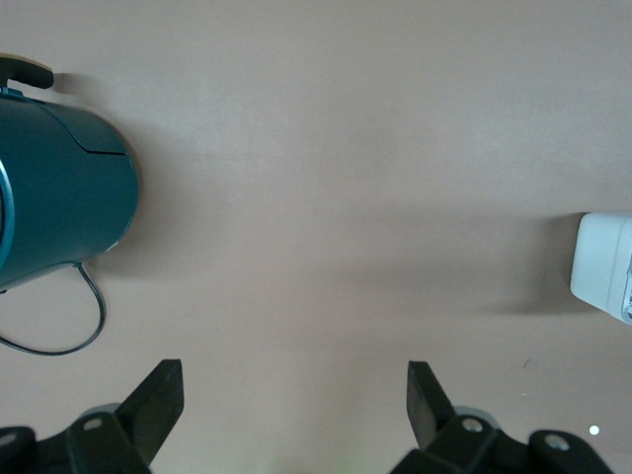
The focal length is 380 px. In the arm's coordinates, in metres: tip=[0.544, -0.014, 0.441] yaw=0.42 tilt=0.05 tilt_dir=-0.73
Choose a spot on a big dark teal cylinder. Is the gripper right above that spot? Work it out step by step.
Big dark teal cylinder: pixel (69, 183)
Spot straight below the gripper: (306, 242)
Offset right in the picture: about -0.257 m
Offset up in the picture: about 0.096 m
Picture right, in the arm's axes = (cos(yaw), sin(yaw)) = (cos(0.42), sin(0.42)) = (0.913, 0.408)
Picture up, in the arm's axes = (-sin(yaw), cos(yaw)) = (-0.408, 0.913)
Move = offset right * picture right + offset up * picture up = -0.257 * (0.913, 0.408) + 0.096 * (-0.408, 0.913) = (-0.274, -0.017) m
Goal = tip + move = (0.544, -0.014) + (-0.274, -0.017) = (0.270, -0.031) m
Length of the move = sqrt((-0.274)^2 + (-0.017)^2) = 0.275 m
Lined up (within 0.02 m)? 0.275 >= 0.02, so no
